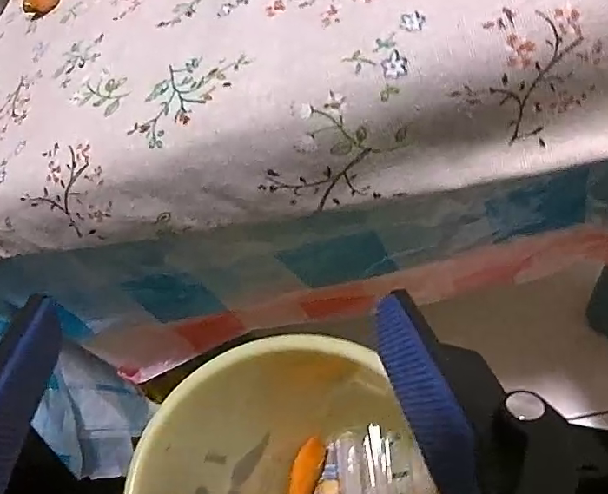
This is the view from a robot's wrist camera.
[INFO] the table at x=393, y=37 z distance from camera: 16.7 cm
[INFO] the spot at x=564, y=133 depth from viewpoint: 17.5 cm
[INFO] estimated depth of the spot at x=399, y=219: 24.7 cm
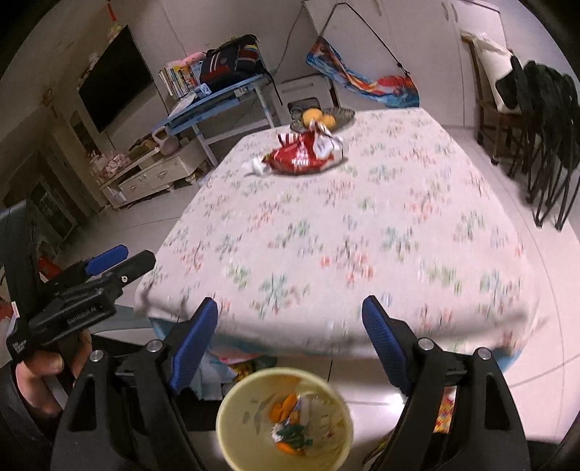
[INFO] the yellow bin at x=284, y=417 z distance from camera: 39.5 cm
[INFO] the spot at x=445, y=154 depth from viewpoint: 25.6 cm
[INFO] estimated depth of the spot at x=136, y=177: 168.7 cm
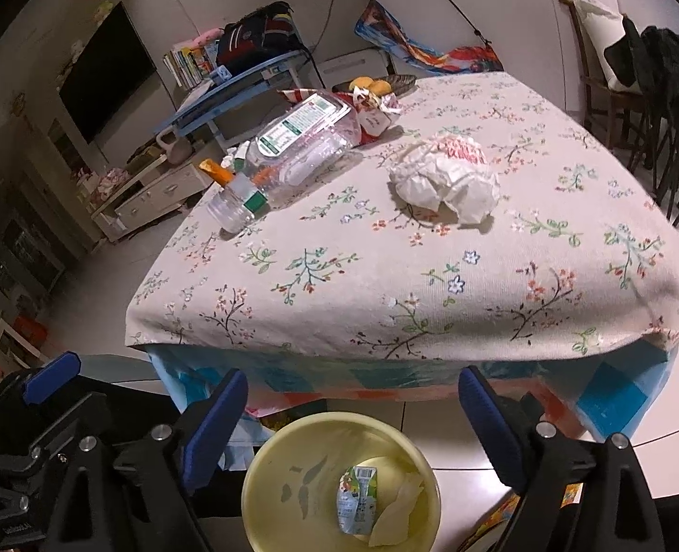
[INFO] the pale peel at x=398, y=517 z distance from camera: 33.8 cm
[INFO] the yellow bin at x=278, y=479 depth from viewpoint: 29.7 cm
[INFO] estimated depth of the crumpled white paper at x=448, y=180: 15.0 cm
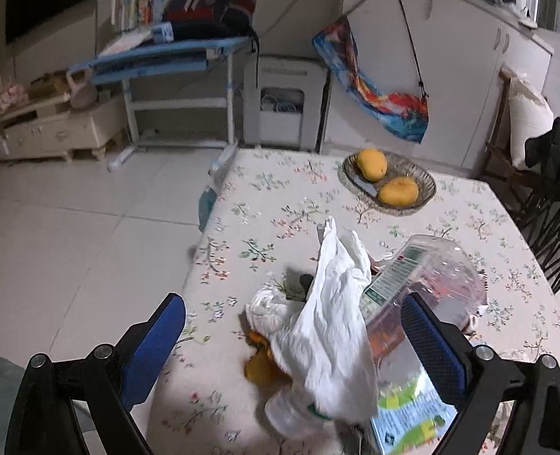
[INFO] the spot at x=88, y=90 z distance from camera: 99.3 cm
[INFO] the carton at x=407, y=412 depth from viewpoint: 13.7 cm
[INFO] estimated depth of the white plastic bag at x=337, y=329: 12.6 cm
